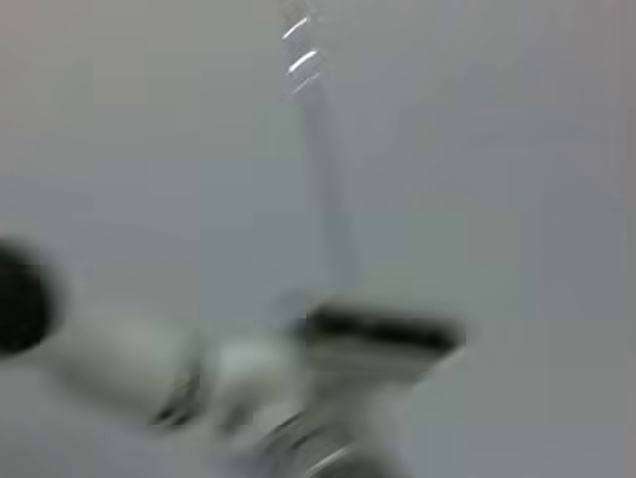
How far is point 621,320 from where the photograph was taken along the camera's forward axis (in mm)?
902

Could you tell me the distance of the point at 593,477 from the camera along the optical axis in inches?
35.50

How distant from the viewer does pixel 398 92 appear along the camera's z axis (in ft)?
2.879

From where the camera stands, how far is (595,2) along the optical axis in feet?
2.941

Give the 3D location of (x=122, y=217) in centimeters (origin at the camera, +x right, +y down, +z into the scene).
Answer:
(-16.5, -1.8, 85.3)

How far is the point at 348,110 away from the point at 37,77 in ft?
0.852

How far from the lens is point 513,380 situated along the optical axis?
89.4cm

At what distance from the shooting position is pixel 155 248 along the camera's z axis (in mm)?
857

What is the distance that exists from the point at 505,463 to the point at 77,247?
420 mm

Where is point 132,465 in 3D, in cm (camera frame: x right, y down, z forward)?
(-16.0, 19.5, 86.0)

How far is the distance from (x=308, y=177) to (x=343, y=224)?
5.0 centimetres

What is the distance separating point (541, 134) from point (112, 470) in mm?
474

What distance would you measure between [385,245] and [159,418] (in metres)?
0.343

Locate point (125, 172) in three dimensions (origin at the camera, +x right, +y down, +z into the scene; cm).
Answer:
(-16.2, -5.6, 85.2)

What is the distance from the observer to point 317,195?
87.2cm

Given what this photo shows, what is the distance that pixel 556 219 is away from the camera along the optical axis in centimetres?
89.5

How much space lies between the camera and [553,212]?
89.5cm

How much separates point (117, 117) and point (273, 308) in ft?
0.683
